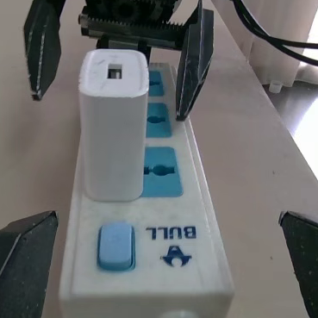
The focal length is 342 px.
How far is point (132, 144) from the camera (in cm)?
11.6
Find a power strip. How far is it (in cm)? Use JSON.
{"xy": [152, 250], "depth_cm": 11.5}
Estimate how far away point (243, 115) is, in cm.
24.2
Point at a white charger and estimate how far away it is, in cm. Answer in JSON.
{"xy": [114, 126], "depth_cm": 11.1}
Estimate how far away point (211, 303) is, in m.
0.11
